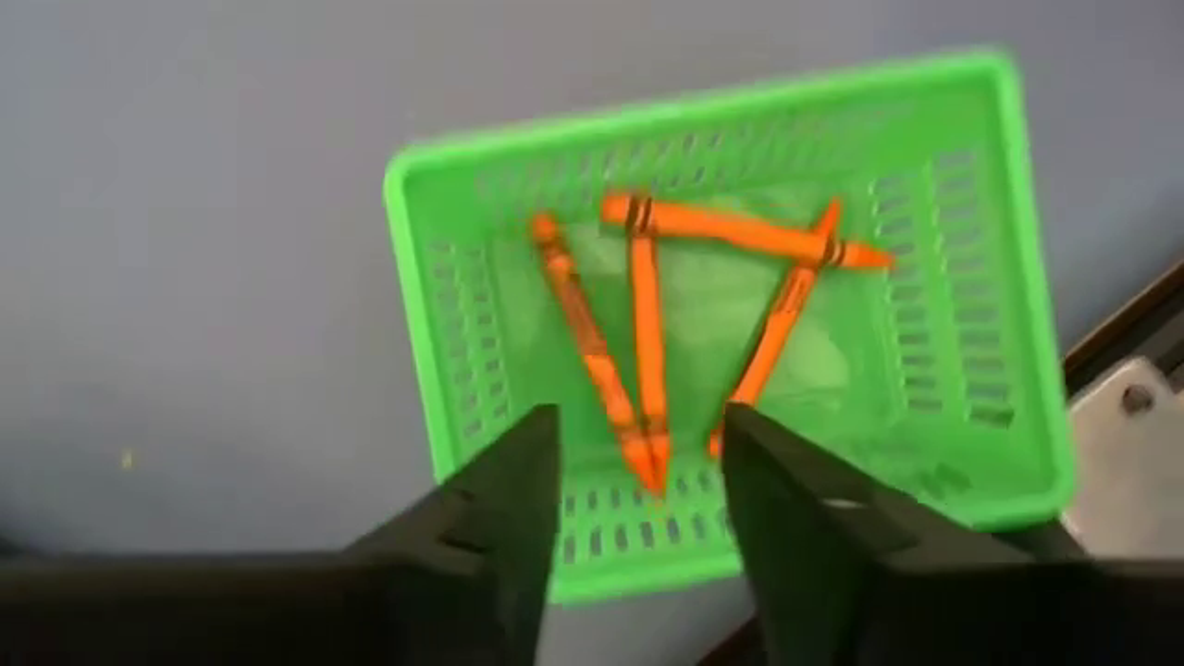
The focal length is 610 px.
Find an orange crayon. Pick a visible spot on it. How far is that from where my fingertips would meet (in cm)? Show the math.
Where the fingertips would meet: pixel (647, 432), depth ≈ 10.9 cm
Orange crayon: pixel (544, 230), depth ≈ 18.9 cm
Ahead = object depth - fingertip depth = 18.9 - 10.9 = 8.0 cm
Right of the fingertips ≈ -2.4 cm
Down from the fingertips ≈ -4.9 cm
Distance = √(ahead² + right² + down²) = √(8.0² + (-2.4)² + (-4.9)²) = 9.7 cm
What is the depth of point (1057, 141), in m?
0.20
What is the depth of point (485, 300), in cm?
18.8
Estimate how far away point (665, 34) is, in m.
0.20
